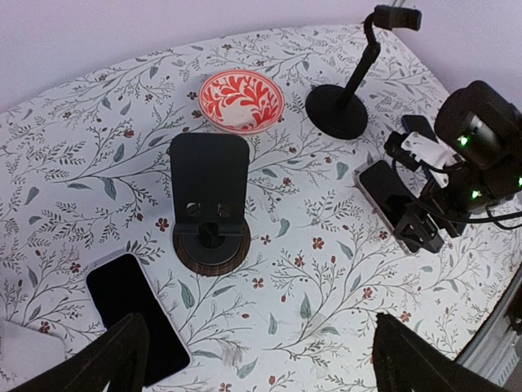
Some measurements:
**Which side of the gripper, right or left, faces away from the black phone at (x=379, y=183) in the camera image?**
Left.

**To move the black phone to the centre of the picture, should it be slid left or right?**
Left.

